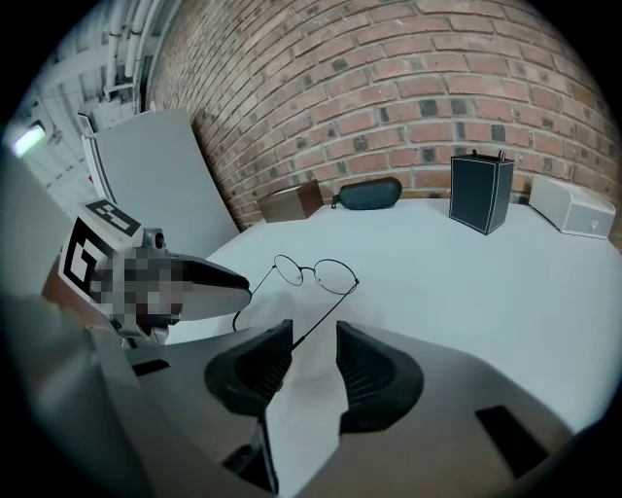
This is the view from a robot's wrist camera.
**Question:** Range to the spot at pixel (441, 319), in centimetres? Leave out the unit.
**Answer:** 11.0

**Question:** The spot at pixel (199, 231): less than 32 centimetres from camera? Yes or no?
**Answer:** No

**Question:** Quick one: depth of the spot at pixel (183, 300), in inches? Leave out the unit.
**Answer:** 4.0

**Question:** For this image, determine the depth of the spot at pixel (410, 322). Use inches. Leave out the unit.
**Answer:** 4.8

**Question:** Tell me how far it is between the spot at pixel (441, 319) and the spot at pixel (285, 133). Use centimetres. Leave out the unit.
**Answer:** 60.6

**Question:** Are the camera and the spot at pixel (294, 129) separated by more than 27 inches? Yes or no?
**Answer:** No

